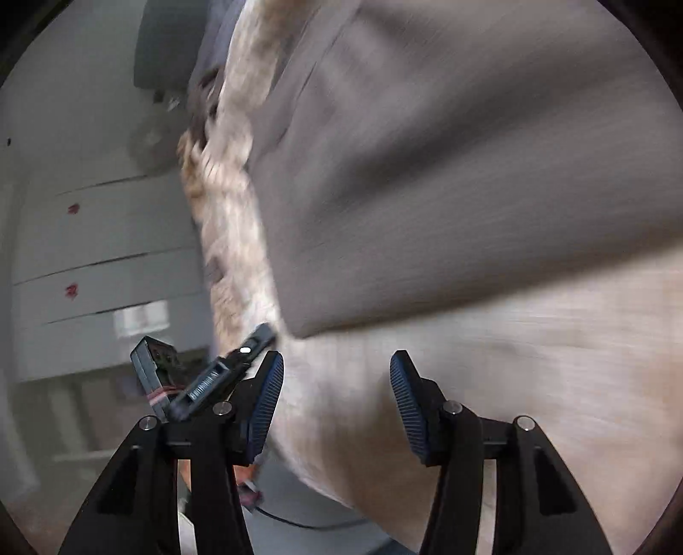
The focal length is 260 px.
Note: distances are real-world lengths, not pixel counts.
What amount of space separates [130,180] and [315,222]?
2.088 meters

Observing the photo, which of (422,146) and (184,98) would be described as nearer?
(422,146)

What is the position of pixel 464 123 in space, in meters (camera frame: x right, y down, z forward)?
(0.041, -0.054, 0.065)

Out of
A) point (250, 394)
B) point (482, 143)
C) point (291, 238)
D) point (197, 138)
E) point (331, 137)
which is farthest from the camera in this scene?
point (197, 138)

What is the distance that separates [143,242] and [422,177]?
6.387 ft

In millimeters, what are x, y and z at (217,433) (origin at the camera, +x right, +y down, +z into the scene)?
(-36, 42, 65)

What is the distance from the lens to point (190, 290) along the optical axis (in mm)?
1634

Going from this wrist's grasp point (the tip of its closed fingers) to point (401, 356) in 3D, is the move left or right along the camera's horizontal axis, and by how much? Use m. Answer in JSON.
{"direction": "right", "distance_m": 0.027}

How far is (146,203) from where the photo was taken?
4.783ft

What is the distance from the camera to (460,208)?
0.240 ft

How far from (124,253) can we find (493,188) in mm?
1978

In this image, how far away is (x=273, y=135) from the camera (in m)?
0.192

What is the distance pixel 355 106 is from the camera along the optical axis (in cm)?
10.5

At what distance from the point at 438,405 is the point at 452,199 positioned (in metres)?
0.069

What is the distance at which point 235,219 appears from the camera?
33.4 cm

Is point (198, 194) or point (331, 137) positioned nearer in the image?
point (331, 137)

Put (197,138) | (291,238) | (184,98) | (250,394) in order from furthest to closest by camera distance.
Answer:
(184,98), (197,138), (291,238), (250,394)

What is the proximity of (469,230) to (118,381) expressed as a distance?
79.29 inches

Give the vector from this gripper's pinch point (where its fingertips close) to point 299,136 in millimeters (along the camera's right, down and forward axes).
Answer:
(-26, -142, 27)

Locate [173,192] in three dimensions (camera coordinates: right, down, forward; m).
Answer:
(-1.217, -0.737, 1.591)

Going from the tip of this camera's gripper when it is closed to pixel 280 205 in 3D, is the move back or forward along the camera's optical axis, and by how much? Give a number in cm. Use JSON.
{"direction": "forward", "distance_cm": 6.7}

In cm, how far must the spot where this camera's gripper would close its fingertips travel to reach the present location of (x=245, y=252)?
24.4

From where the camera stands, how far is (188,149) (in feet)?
1.391

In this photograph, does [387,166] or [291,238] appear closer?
[387,166]

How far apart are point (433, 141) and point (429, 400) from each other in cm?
9.1

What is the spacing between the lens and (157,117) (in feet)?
3.847

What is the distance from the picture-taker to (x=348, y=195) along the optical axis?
0.122 metres
